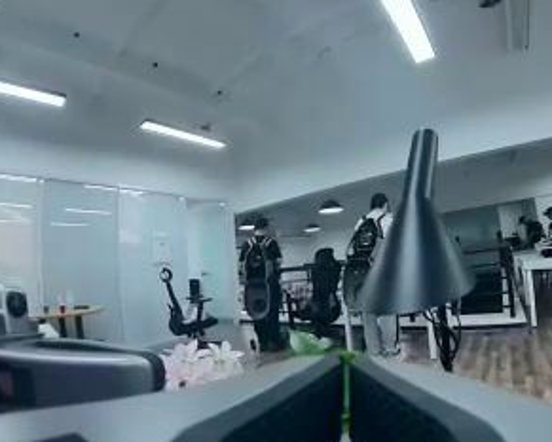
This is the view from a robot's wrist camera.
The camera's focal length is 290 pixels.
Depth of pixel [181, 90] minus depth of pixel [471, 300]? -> It's 2.2 feet farther away.
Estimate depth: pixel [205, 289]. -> Looks like 16.7 feet.
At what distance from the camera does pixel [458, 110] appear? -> Approximately 9.7 feet.
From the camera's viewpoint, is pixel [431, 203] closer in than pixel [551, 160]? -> Yes.
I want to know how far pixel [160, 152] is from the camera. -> 16.0 feet or so.
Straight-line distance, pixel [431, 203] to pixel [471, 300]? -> Looks like 13.4 feet.
